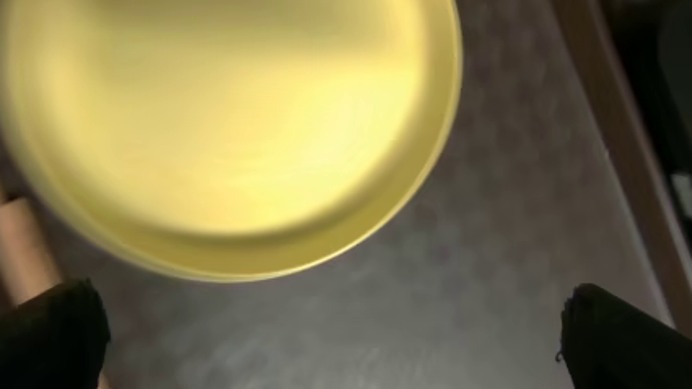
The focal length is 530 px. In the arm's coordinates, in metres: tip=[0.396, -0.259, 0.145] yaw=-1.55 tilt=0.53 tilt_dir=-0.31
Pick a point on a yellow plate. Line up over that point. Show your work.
Yellow plate: pixel (223, 36)
Where the gripper would land: (271, 210)
Error right in the image ≈ -0.022 m
Error up in the image ≈ 0.075 m
Image right, in the arm's axes = (cos(yaw), sin(yaw)) = (cos(-1.55), sin(-1.55)) = (0.021, -1.000)
Image up, in the arm's axes = (-sin(yaw), cos(yaw)) = (1.000, 0.021)
Move = error right × image right + error up × image up = -0.022 × (0.021, -1.000) + 0.075 × (1.000, 0.021) = (0.075, 0.024) m
Target = tip + move = (0.396, -0.259) + (0.075, 0.024) = (0.471, -0.235) m
Length of the move = √(0.075² + 0.024²) = 0.079 m
Lined up already (within 0.02 m)? 0.079 ≥ 0.02, so no
